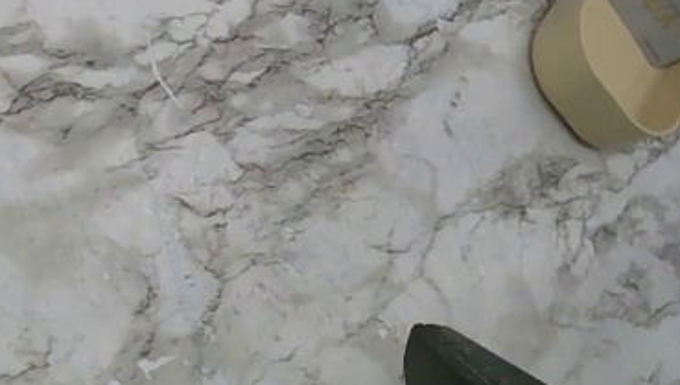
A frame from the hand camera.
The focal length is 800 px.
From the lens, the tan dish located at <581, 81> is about 51.1 centimeters away.
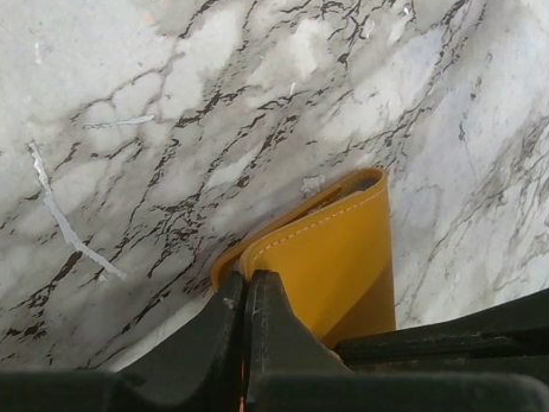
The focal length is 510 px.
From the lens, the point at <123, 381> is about 3.6 centimeters away.
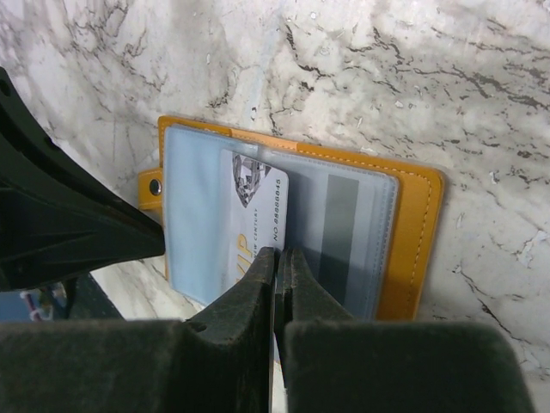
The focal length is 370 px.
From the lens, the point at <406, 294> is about 12.8 centimeters away.
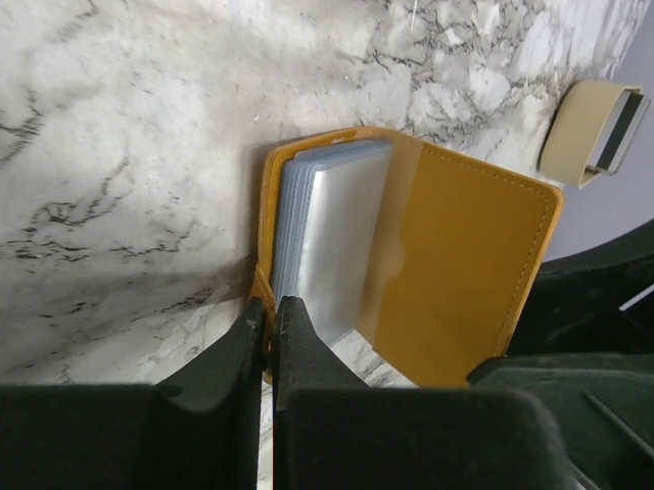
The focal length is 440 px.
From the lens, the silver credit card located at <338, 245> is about 17.9 centimeters away.
